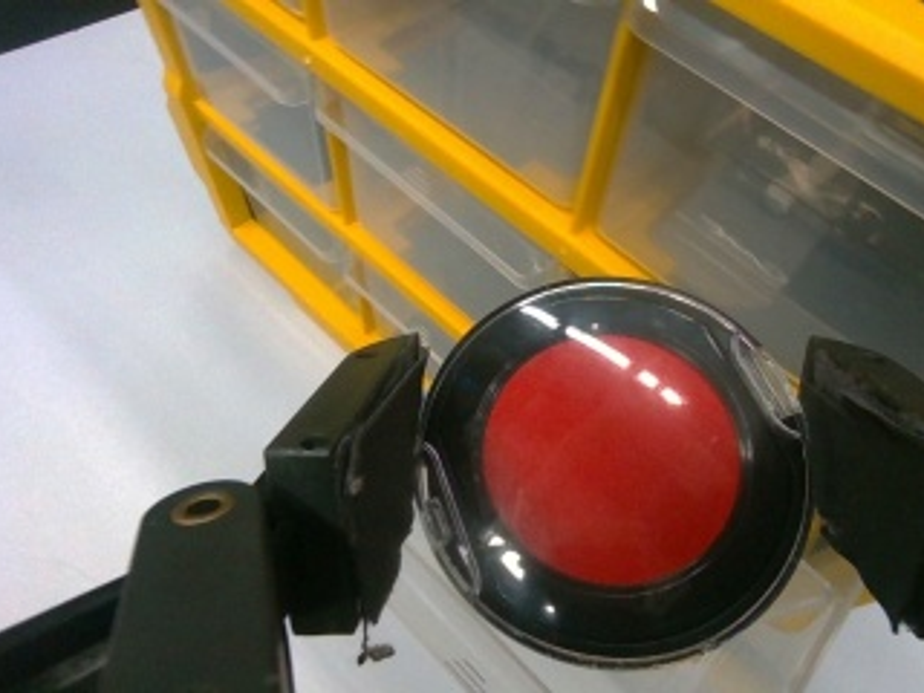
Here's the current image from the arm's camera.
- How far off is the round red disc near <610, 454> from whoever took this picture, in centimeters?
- 8 centimeters
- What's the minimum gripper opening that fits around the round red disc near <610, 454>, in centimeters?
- 4 centimeters
